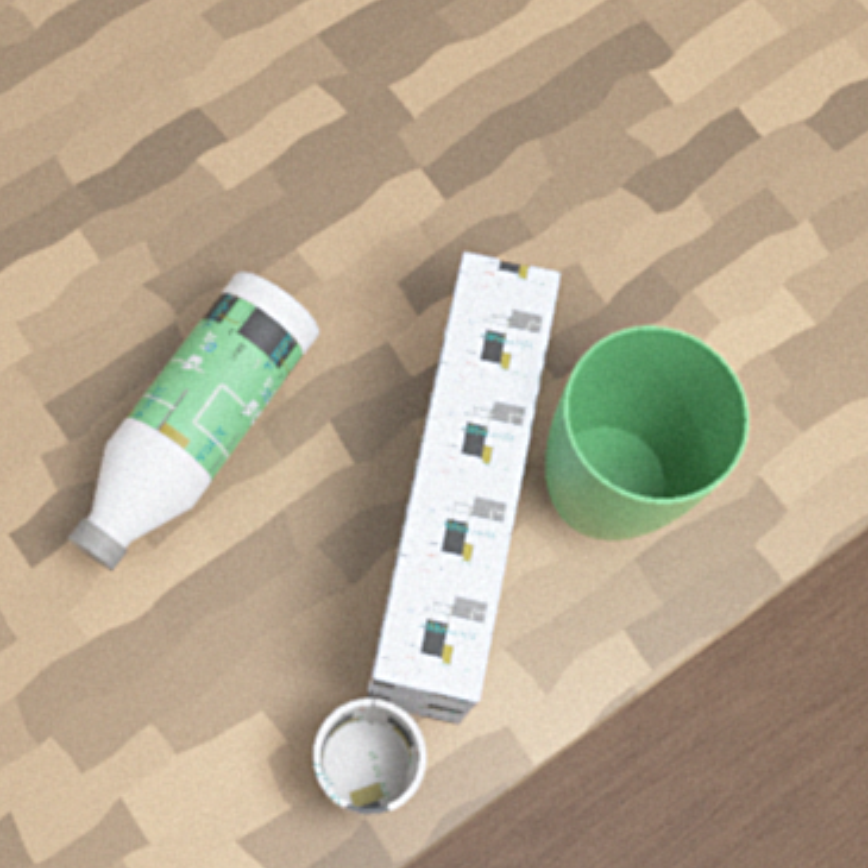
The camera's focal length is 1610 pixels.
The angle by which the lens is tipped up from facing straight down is 17°.
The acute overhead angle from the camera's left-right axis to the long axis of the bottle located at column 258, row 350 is 57°.
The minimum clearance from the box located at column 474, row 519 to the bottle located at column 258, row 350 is 2.8 inches.
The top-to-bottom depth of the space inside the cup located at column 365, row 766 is 2.2 inches.
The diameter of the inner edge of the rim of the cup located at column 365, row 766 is 2.0 inches.
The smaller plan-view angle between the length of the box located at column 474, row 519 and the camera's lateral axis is 78°.
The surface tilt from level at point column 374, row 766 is 0°.
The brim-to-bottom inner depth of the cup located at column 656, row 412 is 5.3 inches.
